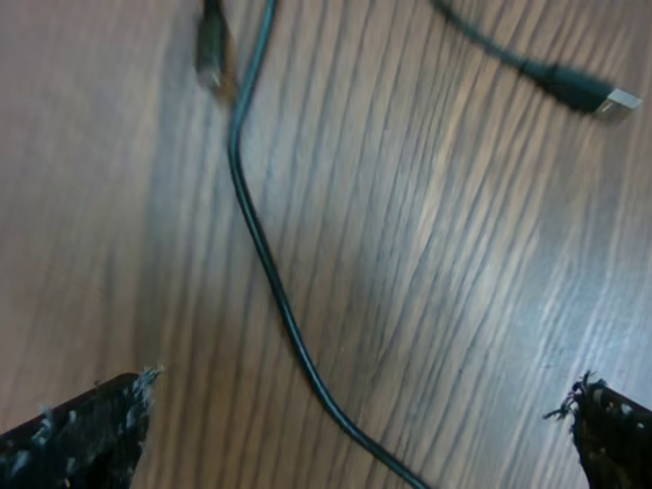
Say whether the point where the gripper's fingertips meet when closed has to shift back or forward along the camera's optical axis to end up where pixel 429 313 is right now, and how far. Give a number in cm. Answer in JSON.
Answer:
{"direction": "forward", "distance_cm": 9.6}

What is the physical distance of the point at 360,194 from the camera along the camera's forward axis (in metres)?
0.188

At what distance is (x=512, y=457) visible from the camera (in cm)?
19.4

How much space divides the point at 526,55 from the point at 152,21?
0.158 m

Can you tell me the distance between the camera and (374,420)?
19.2 cm

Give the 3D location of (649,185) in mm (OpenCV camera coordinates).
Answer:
(151, -28, 191)

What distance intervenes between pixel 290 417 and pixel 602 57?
212mm

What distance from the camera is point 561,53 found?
18.8 centimetres

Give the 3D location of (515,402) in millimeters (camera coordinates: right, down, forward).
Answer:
(86, 72, 193)

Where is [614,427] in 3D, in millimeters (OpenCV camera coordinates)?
(53, 34, 76)

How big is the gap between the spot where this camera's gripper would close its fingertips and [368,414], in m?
0.106

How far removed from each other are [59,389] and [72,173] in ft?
0.288

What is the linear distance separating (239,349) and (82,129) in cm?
10.9

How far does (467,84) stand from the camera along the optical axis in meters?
0.187

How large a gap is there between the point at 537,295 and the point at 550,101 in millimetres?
88

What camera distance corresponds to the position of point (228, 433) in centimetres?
19.1

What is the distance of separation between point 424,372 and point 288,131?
12.0 centimetres

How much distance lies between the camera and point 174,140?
0.186 m

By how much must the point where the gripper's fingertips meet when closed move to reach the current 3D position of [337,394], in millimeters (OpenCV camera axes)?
(-3, 31, 96)

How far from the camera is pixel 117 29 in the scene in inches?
7.23

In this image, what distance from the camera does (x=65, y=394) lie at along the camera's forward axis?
18.9cm

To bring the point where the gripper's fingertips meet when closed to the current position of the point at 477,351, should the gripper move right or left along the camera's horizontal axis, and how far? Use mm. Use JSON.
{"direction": "right", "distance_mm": 60}
